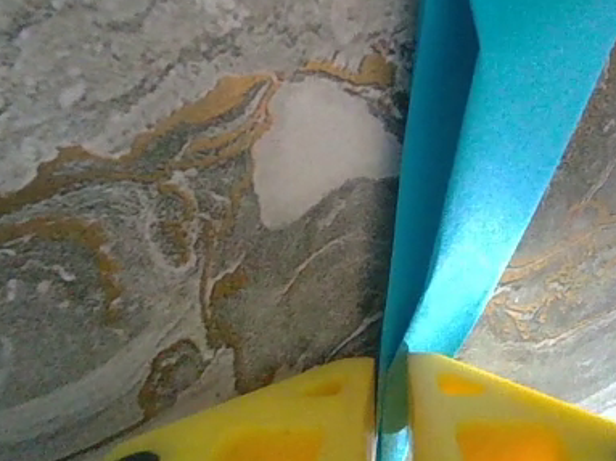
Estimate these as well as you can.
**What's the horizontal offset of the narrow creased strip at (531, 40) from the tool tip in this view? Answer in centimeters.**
Right 2.0 centimetres.

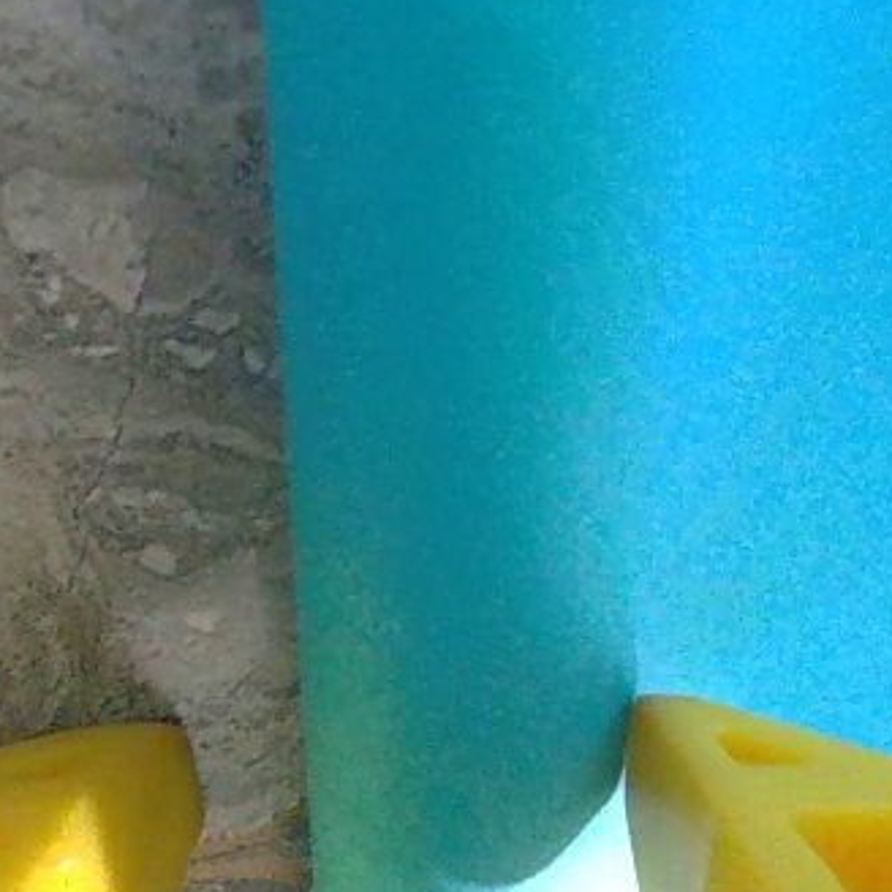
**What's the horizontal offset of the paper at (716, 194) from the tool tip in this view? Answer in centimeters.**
Right 2.2 centimetres.

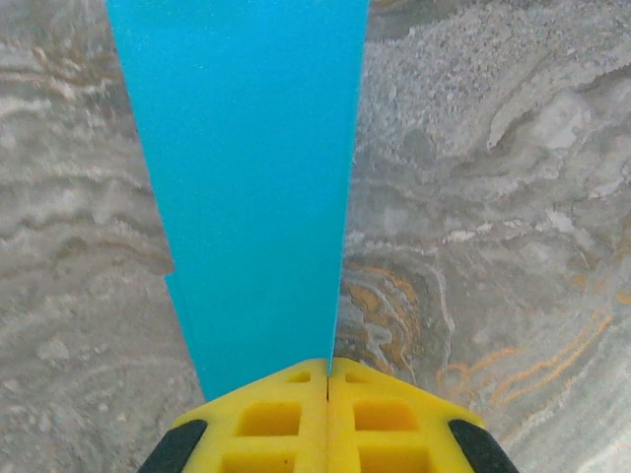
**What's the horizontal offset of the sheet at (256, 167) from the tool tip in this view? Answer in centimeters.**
Left 2.3 centimetres.

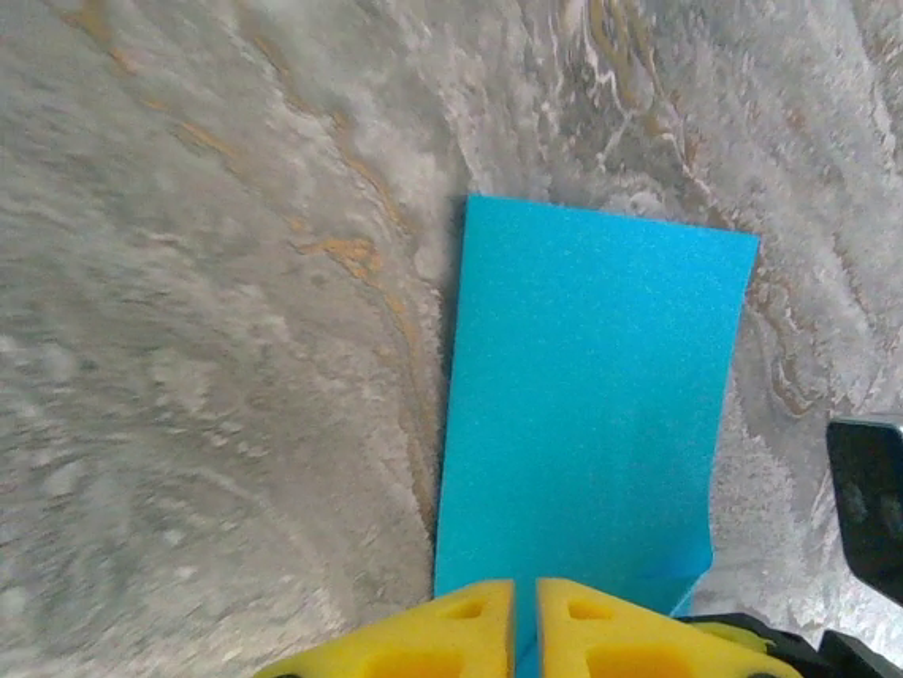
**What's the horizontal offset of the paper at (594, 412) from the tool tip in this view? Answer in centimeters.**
Right 1.7 centimetres.

